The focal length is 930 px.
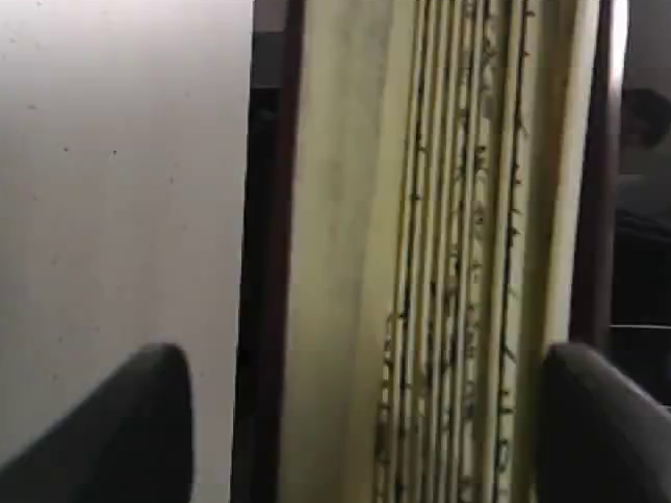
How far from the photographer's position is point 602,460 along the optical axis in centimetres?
9.7

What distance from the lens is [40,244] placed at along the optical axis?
0.26 metres

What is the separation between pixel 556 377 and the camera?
112 millimetres

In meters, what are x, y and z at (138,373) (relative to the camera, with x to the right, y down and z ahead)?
(-0.022, 0.014, 0.108)

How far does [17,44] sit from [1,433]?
0.10 metres

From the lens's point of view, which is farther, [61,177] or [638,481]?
[61,177]

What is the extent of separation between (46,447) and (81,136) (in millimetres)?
208

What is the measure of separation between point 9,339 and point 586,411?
0.18 m

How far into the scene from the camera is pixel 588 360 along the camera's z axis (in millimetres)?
113

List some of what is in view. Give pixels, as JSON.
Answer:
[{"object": "black calligraphy", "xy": [466, 284]}]

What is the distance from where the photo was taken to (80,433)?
9.3 cm

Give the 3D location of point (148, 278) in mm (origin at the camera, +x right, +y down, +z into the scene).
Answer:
(-71, 10, 360)

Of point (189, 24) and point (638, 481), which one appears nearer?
point (638, 481)

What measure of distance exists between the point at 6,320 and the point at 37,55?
0.232ft

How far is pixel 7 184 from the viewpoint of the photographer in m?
0.23

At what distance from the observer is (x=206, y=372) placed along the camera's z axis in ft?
1.52

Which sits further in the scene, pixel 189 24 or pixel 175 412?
pixel 189 24

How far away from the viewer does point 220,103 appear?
0.48m
